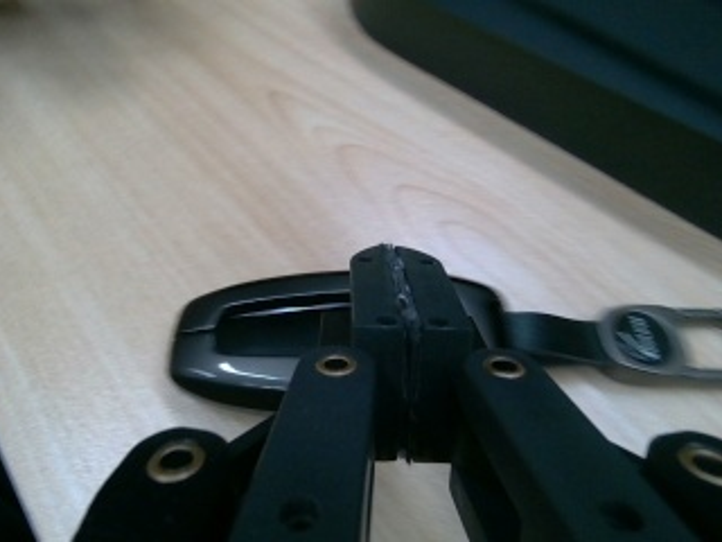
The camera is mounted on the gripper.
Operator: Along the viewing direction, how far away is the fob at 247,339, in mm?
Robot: It's 112mm away.
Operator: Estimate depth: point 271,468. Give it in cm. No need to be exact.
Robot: Point 271,468 sits about 5cm away.
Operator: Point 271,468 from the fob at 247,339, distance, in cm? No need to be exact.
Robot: Around 6cm.
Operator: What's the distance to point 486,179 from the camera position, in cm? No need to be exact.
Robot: The depth is 17cm.
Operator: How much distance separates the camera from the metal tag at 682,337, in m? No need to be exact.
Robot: Its depth is about 0.13m.
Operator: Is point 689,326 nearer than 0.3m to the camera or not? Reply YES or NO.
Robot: YES
